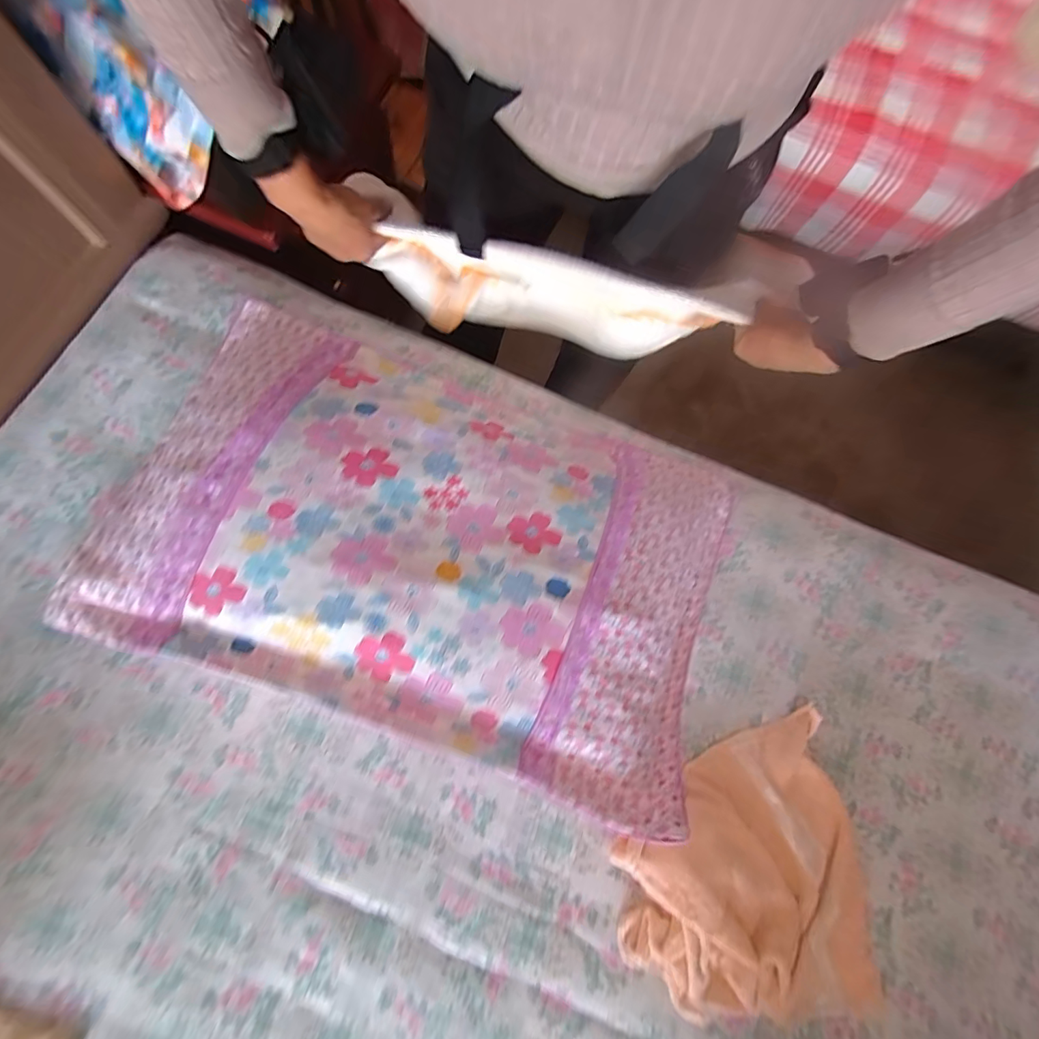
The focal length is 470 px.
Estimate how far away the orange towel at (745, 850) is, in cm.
50.2
